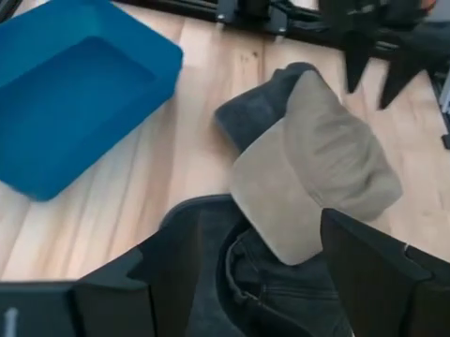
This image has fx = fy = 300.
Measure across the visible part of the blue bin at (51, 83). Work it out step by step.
Physical size ~ 19.6 cm
Edges: (2, 23), (110, 148)
Apparent size = sqrt((110 - 2)**2 + (148 - 23)**2) = 165 px
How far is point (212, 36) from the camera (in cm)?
52.2
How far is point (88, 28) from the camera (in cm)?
45.6
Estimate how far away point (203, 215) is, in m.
0.35
